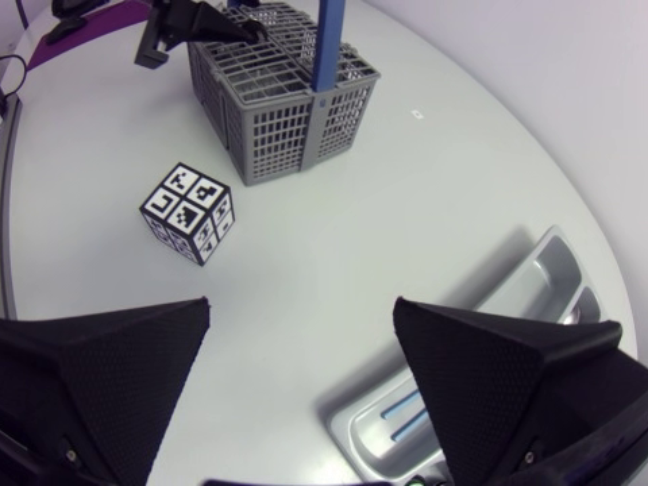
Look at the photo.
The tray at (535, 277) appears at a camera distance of 344 mm.
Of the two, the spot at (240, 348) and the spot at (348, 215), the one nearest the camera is the spot at (240, 348).
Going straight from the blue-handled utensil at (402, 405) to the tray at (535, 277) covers 254 mm.
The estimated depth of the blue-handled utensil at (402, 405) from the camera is 250 mm.
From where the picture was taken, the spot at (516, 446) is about 42 mm away.
